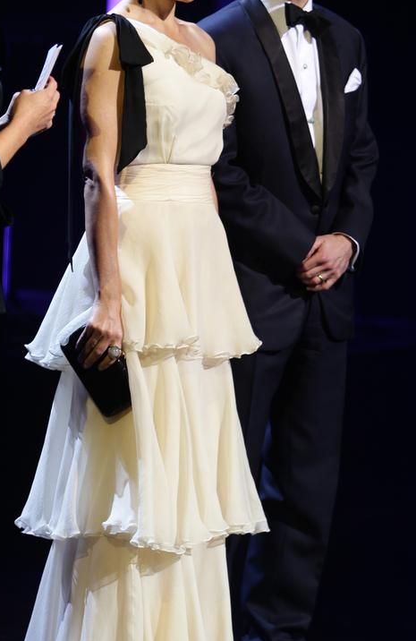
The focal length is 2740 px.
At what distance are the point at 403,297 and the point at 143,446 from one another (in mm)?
14155

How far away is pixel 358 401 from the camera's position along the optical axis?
14.3 meters

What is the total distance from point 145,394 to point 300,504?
1303mm

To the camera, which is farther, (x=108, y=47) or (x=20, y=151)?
(x=20, y=151)

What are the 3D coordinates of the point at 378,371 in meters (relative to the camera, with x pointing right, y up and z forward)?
(1.01, -0.30, 16.23)

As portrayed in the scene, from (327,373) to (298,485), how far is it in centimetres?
30

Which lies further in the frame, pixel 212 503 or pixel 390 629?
pixel 390 629

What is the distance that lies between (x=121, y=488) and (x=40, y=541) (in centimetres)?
353

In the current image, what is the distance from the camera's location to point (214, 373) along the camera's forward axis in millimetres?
6204

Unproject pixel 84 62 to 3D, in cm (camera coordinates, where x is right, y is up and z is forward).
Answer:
(-27, 56, 592)

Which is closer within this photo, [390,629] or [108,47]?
[108,47]

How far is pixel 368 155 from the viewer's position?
24.0ft

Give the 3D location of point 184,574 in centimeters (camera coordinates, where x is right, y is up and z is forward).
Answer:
(-5, -55, 597)

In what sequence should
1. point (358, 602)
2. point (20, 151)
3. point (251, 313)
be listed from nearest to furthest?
point (251, 313)
point (358, 602)
point (20, 151)

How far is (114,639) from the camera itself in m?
5.85

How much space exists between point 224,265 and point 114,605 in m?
0.85

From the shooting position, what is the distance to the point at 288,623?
6952mm

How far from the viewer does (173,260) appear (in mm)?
5972

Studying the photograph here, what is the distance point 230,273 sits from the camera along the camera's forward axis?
6270 mm

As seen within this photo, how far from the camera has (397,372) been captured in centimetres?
1628

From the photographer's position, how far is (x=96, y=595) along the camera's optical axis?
19.3 feet

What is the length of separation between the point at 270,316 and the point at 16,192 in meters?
14.1

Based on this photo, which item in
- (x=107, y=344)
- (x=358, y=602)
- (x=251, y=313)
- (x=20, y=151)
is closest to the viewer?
(x=107, y=344)
